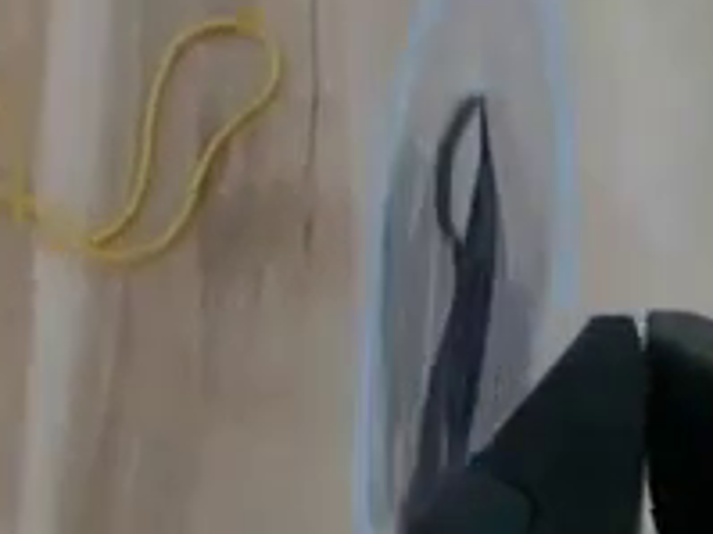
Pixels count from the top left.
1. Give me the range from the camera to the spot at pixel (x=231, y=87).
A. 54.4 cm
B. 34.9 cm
B.
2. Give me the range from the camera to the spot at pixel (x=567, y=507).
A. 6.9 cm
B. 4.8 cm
A.
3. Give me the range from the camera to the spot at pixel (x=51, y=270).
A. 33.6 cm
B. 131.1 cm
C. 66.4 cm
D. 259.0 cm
A.
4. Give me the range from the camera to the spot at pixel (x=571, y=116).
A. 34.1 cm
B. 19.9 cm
A.
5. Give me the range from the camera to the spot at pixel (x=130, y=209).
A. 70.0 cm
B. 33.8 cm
B.
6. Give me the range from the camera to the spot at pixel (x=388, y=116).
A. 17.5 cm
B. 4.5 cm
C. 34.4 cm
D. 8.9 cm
C.
